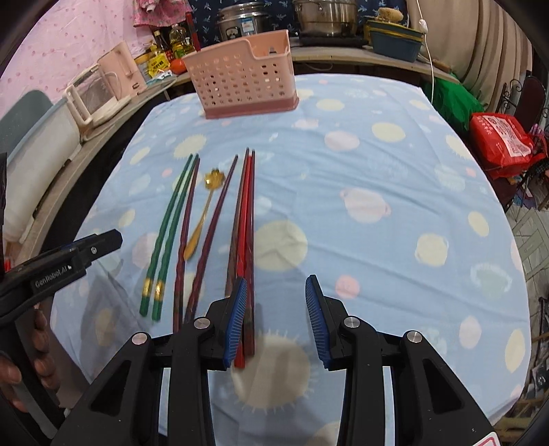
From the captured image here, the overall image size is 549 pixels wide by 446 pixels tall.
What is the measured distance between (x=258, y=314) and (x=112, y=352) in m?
0.176

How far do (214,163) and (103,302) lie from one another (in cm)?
23.6

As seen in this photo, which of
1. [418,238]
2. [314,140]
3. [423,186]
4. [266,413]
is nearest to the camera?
[266,413]

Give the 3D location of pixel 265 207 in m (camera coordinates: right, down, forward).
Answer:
(-0.010, -0.024, 0.215)

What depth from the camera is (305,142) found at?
0.866ft

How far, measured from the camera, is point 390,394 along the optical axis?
10.4 cm

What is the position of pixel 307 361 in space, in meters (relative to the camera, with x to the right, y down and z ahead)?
(0.023, 0.095, 0.133)

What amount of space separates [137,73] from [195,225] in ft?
2.500

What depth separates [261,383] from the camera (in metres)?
0.128

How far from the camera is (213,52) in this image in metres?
0.240

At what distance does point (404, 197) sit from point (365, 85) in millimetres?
343

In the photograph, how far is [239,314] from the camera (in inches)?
3.72

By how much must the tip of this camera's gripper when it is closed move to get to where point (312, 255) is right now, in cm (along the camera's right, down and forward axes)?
(2.9, -1.6, 4.9)

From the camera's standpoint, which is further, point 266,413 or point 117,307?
point 117,307

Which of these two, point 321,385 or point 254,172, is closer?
point 321,385

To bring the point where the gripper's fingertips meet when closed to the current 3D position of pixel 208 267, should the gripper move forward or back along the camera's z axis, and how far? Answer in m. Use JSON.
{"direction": "forward", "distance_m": 0.060}

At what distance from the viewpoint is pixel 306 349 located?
0.453ft

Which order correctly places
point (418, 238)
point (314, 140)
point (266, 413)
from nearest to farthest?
point (266, 413)
point (418, 238)
point (314, 140)

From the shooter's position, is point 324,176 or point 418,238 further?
point 324,176

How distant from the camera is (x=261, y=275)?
0.577ft

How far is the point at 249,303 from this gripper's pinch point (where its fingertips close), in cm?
4.5

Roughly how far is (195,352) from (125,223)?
0.269m

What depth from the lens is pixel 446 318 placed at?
123 millimetres

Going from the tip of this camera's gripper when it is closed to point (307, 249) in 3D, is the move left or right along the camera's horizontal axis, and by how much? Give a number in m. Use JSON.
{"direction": "right", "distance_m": 0.026}

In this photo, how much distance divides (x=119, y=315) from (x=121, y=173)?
297mm

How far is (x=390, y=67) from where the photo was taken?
0.510 meters

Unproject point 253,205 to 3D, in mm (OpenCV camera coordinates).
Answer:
(-23, -26, 219)
